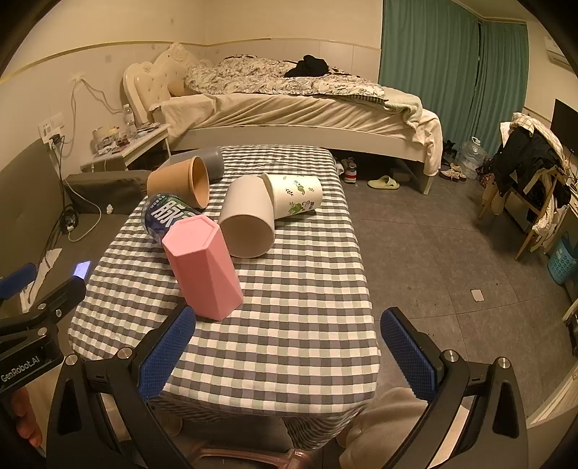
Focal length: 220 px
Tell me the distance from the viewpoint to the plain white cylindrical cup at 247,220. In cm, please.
I'd say 24.2 cm.
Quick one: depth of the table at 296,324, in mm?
It's roughly 217 mm from the lens.
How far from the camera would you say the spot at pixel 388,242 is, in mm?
Depth: 1048 mm.
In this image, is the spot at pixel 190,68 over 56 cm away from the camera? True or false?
True.
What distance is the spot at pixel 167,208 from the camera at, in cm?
Somewhere near 24.9 cm.
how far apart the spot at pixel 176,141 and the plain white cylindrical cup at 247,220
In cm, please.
That's roughly 138.0 cm.
